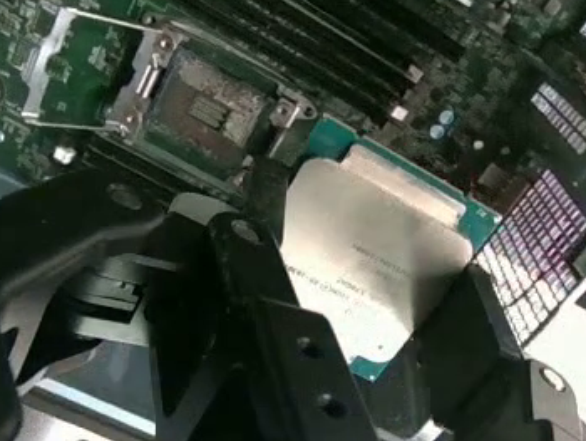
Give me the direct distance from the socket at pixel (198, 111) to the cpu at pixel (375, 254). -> 25.4 cm
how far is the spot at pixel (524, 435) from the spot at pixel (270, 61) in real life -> 29.4 cm
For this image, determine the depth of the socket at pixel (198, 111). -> 37.6 cm
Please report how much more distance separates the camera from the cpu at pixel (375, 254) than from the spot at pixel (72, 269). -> 5.0 cm
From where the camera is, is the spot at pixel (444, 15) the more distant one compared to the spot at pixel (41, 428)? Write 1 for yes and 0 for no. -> 0
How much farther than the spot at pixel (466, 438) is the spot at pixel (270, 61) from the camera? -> 24.9 cm
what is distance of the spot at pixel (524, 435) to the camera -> 9.8 cm
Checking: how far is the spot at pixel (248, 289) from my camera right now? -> 9.6 cm
